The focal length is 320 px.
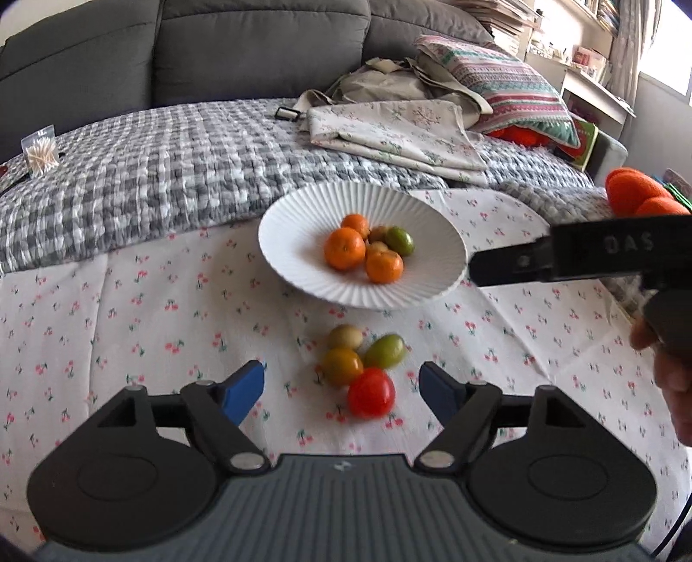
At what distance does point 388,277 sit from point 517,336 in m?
0.15

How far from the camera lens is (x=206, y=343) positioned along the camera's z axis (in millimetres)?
257

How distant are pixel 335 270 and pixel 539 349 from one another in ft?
0.76

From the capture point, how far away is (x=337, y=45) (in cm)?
68.7

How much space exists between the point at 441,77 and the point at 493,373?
692 millimetres

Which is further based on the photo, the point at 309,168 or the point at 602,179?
the point at 602,179

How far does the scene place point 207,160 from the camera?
0.37 m

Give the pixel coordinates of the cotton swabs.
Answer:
(41, 151)

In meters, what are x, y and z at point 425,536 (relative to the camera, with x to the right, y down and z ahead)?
(0.014, 0.040, 0.040)

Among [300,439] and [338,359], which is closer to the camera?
[300,439]

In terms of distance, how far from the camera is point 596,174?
0.67m

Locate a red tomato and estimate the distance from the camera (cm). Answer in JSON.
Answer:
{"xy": [371, 392], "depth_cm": 21.7}

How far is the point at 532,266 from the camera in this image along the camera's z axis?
0.12 metres

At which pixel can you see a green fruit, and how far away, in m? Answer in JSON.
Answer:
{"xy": [399, 240], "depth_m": 0.331}

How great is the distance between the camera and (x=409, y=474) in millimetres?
56

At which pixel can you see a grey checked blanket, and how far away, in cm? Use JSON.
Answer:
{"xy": [151, 172], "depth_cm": 34.2}

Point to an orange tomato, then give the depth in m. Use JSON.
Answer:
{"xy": [342, 365], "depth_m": 0.238}

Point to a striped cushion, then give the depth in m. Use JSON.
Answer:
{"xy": [497, 82], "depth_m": 0.559}

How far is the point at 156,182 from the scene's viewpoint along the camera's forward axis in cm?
34.0

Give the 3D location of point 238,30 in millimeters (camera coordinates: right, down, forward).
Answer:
(-268, -671, 594)

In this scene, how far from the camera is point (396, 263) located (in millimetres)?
304

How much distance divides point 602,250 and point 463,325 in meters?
0.20

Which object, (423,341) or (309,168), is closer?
(423,341)
